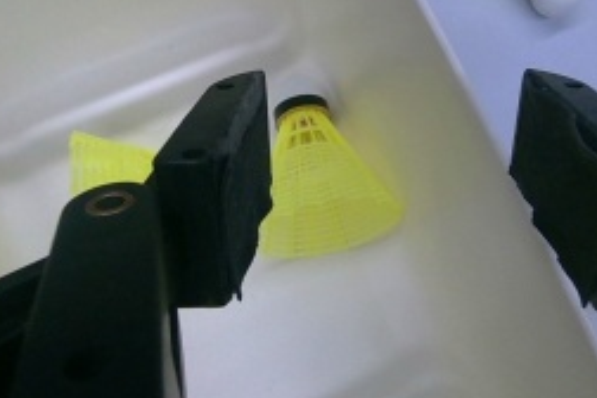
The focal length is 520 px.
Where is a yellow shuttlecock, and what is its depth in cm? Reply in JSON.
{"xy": [335, 212], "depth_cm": 21.8}
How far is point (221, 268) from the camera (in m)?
0.081
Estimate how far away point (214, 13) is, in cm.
25.9
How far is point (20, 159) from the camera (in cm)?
24.0
